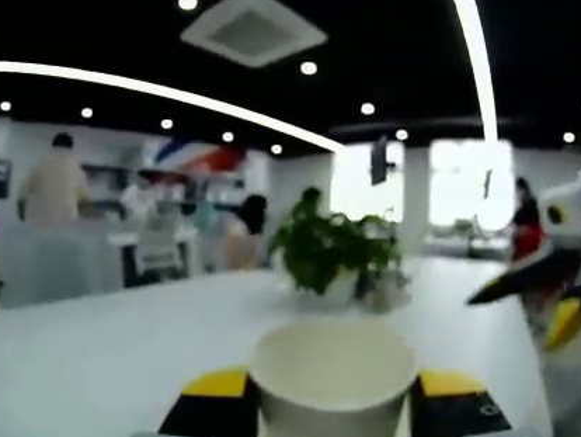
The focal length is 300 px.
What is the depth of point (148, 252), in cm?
251.0
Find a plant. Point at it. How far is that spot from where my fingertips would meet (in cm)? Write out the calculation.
Where the fingertips would meet: pixel (319, 357), depth ≈ 12.4 cm
Plant: pixel (320, 246), depth ≈ 76.2 cm
Ahead = object depth − fingertip depth = 76.2 − 12.4 = 63.8 cm
Right of the fingertips ≈ -0.9 cm
Down from the fingertips ≈ -3.8 cm
Distance = √(ahead² + right² + down²) = √(63.8² + (-0.9)² + (-3.8)²) = 63.9 cm
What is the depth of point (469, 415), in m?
0.068
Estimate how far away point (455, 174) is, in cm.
507.9
